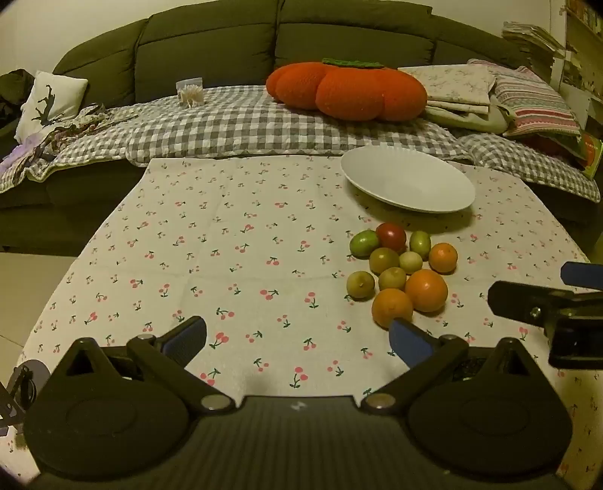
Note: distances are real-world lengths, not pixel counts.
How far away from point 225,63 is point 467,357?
1.065 metres

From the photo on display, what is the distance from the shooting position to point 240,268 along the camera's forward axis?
11.45 inches

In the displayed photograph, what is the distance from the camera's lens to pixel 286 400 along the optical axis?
6.1 centimetres

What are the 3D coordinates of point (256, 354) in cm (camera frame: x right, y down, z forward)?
(-3.4, 8.2, 21.8)

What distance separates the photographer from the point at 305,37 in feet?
2.571

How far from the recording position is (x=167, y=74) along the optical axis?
0.820 metres

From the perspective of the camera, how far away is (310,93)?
1.526ft

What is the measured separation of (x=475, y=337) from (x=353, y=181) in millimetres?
235

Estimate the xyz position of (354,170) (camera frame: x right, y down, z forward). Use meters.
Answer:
(0.084, -0.124, 0.401)

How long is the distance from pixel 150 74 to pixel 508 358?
122.8 cm

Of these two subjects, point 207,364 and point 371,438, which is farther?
point 207,364

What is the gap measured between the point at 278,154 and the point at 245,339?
1.195ft

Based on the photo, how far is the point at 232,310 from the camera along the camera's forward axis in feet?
0.824

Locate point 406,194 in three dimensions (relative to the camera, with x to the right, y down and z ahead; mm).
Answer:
(166, -90, 401)

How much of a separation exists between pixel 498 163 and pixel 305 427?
0.651m

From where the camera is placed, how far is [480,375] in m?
0.061

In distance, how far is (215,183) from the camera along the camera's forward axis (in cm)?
42.6

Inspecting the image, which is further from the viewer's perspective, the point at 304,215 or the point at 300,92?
the point at 300,92

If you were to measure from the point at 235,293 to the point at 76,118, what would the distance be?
3.134ft

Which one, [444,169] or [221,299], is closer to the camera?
[221,299]

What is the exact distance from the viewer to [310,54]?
808 millimetres

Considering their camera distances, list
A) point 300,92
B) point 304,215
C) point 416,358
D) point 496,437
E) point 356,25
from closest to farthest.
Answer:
point 496,437
point 416,358
point 304,215
point 300,92
point 356,25

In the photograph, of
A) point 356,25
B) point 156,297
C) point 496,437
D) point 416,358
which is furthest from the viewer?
point 356,25
